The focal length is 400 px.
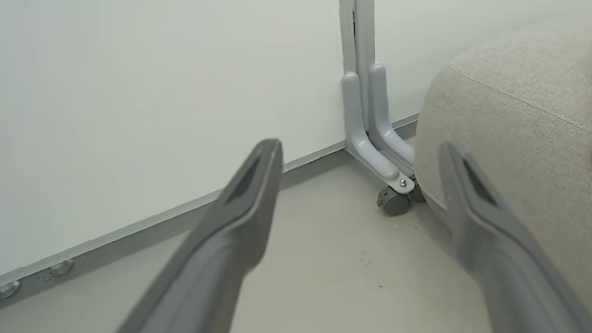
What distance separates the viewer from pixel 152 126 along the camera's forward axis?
71.8 cm

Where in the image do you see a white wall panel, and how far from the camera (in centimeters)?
(76, 15), 59.7 centimeters

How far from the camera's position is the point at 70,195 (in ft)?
2.341

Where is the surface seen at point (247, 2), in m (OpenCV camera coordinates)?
(-0.082, -0.282, 0.686)

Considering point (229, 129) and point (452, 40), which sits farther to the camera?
point (452, 40)

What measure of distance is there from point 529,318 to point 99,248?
91.3 cm

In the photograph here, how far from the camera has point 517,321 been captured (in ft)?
0.213

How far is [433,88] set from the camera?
621mm

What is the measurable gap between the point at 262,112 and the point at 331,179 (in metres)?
0.255

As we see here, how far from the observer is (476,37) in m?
0.942

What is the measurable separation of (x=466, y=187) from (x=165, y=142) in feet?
2.316

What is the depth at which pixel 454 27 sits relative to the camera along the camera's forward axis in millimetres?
899

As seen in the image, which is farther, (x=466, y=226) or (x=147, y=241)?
(x=147, y=241)

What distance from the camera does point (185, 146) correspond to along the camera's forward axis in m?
0.760

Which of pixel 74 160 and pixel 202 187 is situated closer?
pixel 74 160

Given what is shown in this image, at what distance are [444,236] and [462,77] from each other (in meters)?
0.338

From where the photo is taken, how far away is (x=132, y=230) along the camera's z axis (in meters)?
0.796

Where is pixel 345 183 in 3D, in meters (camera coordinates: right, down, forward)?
(0.120, 0.040, 0.930)
